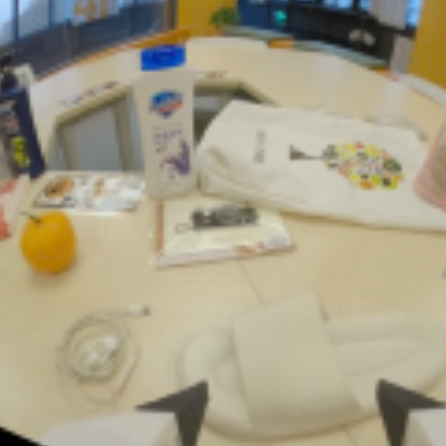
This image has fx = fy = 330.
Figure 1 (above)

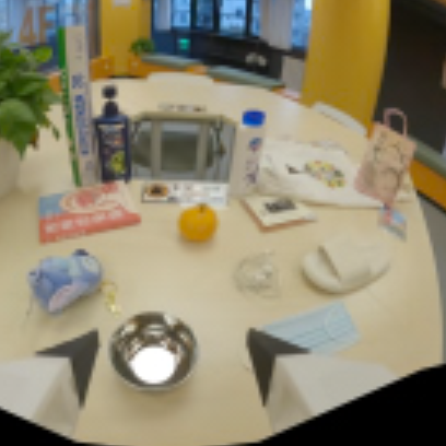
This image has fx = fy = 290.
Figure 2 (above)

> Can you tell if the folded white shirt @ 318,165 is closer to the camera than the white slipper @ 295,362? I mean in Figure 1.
no
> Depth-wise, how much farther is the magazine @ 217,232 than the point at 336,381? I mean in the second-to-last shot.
17.8 centimeters
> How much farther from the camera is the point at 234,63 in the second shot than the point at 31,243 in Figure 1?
452.0 centimeters
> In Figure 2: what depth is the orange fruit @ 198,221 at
51.4 centimeters
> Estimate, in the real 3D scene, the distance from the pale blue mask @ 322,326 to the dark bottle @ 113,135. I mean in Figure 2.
55.9 centimeters
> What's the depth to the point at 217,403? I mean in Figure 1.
22.2 centimeters
